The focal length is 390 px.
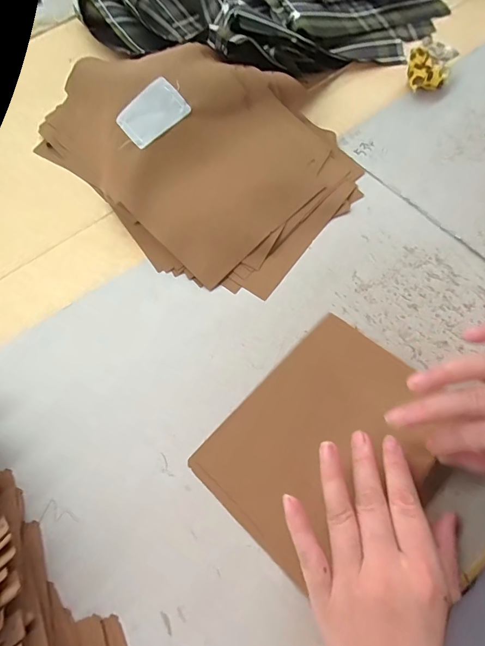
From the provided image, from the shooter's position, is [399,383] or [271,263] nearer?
[399,383]

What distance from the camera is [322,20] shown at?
0.51 metres

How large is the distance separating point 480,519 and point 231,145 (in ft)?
1.27

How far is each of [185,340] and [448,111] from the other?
1.353 ft

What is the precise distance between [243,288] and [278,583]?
24.1cm

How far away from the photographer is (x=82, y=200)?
437 mm

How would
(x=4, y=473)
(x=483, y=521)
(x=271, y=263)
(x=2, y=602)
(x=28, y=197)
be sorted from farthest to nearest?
1. (x=28, y=197)
2. (x=271, y=263)
3. (x=4, y=473)
4. (x=483, y=521)
5. (x=2, y=602)

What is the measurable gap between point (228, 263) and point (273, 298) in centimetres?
5.7

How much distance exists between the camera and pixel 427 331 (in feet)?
1.14

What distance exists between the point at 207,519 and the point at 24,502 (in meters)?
0.15

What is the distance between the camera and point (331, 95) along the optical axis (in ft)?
1.61

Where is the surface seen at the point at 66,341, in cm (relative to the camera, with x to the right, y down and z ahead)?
(-16.4, 1.7, 36.5)

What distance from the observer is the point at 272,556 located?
281 mm

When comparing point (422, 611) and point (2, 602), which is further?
point (2, 602)

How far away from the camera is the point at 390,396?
309mm

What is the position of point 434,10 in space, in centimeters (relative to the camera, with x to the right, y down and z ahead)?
(27.0, -44.0, 54.8)

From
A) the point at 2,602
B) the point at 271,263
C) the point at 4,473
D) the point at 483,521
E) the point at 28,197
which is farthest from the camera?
the point at 28,197

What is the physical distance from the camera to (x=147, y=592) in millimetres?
280

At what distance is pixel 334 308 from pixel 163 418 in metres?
0.18

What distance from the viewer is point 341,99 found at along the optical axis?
49.0 cm

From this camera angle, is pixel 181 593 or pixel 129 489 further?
pixel 129 489

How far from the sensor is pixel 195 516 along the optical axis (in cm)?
29.8

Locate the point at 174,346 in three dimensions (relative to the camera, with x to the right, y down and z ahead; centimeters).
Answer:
(-6.2, 2.2, 35.9)
